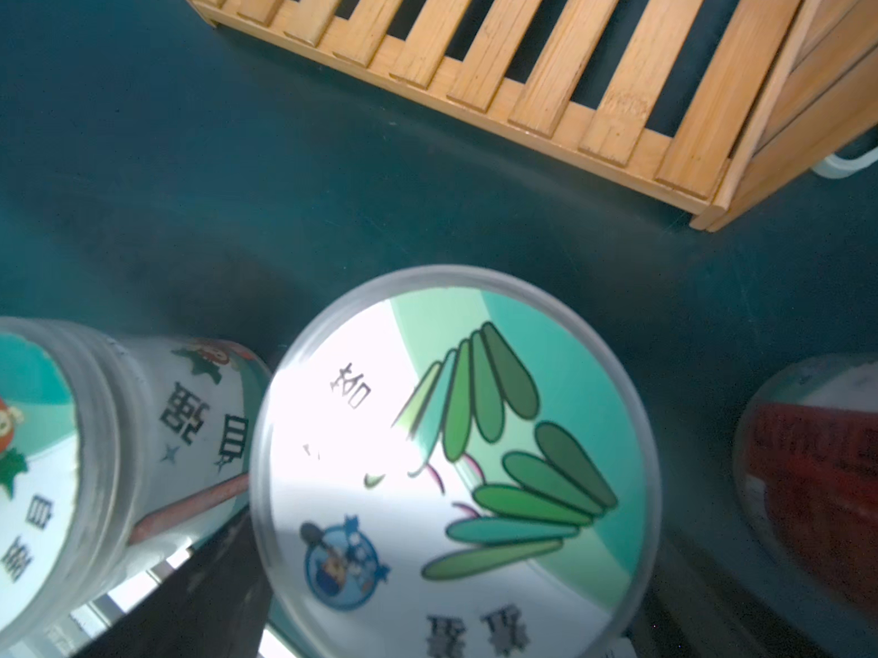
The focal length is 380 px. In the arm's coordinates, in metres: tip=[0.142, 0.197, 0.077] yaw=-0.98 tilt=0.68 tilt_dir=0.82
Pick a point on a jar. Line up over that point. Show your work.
Jar: pixel (451, 459)
Spot straight below the gripper: (440, 523)
Gap right in the picture ≈ 0.006 m
Gap up in the picture ≈ 0.019 m
Picture right, in the arm's axes = (cos(yaw), sin(yaw)) = (cos(-0.98), sin(-0.98)) = (0.557, -0.830)
Picture up, in the arm's axes = (-sin(yaw), cos(yaw)) = (0.830, 0.557)
Move = gap right * picture right + gap up * picture up = 0.006 * (0.557, -0.830) + 0.019 * (0.830, 0.557) = (0.019, 0.006) m
New position = tip + move = (0.142, 0.197) + (0.019, 0.006) = (0.161, 0.203) m
Length of the move = sqrt(0.019^2 + 0.006^2) = 0.01992 m
Lined up before the move (within 0.02 m)? 0.01992 < 0.02, so yes
